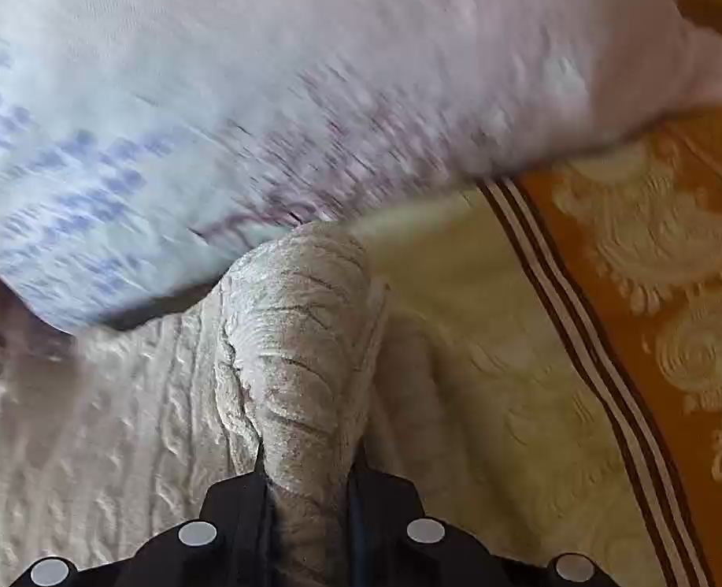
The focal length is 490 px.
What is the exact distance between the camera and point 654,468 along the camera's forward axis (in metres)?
0.130

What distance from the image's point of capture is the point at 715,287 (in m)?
0.153

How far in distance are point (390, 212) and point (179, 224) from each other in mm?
88

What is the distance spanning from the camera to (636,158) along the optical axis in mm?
185

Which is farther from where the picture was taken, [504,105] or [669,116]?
[669,116]

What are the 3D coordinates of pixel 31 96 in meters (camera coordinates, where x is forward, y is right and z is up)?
(0.127, -0.109, 0.069)

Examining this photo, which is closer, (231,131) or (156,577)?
(156,577)

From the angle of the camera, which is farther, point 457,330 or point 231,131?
point 457,330

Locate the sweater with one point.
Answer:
(305, 349)

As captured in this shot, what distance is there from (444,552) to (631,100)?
0.199 meters

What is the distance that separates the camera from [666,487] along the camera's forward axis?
0.411 ft

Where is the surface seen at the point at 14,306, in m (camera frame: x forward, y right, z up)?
(0.256, -0.224, -0.006)

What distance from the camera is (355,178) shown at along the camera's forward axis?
7.06 inches

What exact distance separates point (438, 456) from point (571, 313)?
73mm

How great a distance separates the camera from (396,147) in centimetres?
16.9

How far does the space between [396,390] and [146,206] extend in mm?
117

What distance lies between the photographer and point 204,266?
0.689 feet

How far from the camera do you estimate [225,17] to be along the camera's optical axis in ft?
0.387
